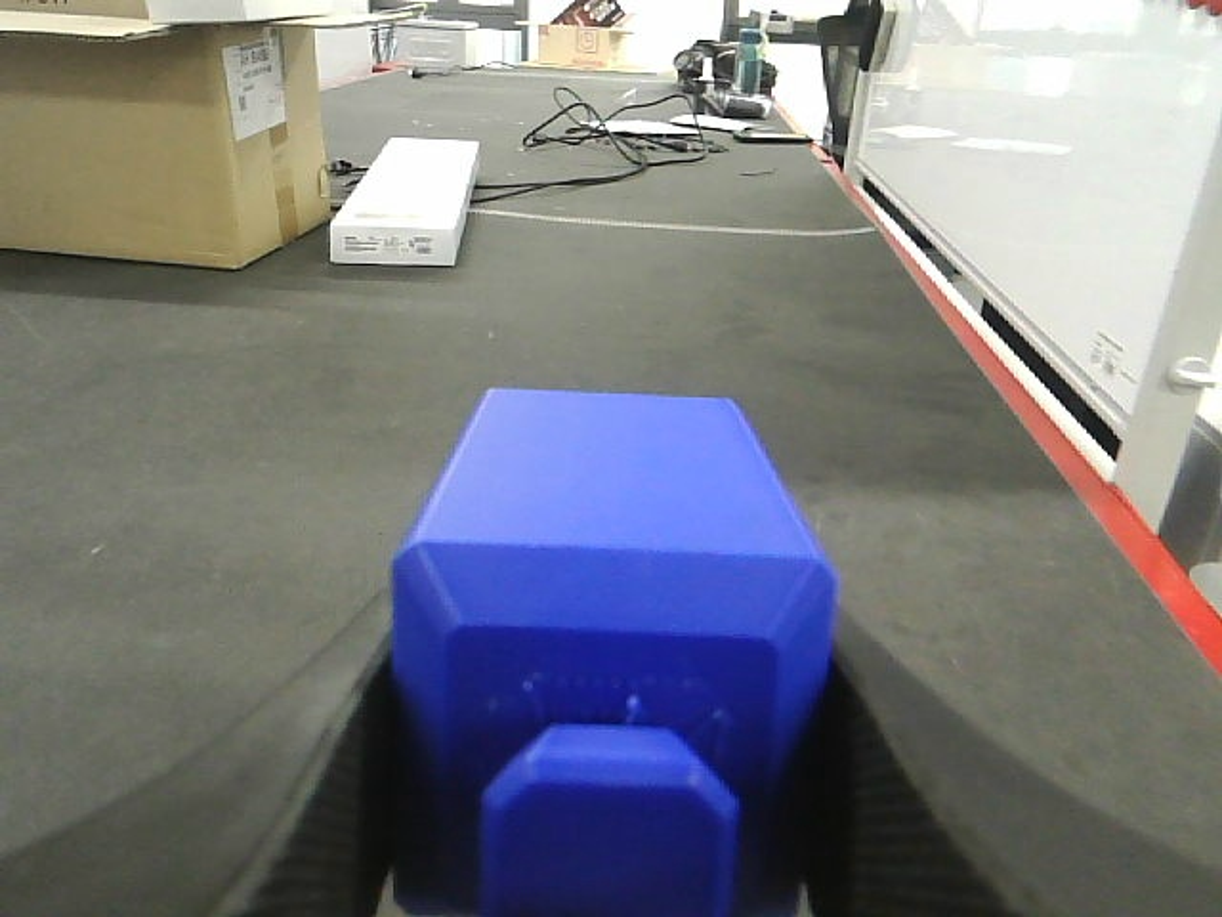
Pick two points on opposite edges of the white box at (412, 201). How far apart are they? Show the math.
Actual size ≈ 14.5 cm
Edge pixels: (347, 199), (467, 204)
Size in the image = √((467 - 347)² + (204 - 199)²) = 120 px
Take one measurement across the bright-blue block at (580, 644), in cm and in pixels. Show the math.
Actual size ≈ 4.5 cm
Edge pixels: (393, 648), (828, 639)
Size in the image = √((828 - 393)² + (648 - 639)²) = 435 px
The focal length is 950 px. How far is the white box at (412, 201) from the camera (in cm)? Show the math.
Depth = focal length · actual size / size in the image = 950 · 14.5 / 120 = 114.8 cm
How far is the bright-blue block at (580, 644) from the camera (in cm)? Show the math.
Depth = focal length · actual size / size in the image = 950 · 4.5 / 435 = 9.8 cm
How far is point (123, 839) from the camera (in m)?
0.07
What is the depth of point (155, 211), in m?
1.01
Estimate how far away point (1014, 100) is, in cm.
98.0
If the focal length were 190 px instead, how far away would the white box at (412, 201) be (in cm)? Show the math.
Depth = focal length · actual size / size in the image = 190 · 14.5 / 120 = 23.0 cm
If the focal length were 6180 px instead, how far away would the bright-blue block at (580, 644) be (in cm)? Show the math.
Depth = focal length · actual size / size in the image = 6180 · 4.5 / 435 = 63.9 cm
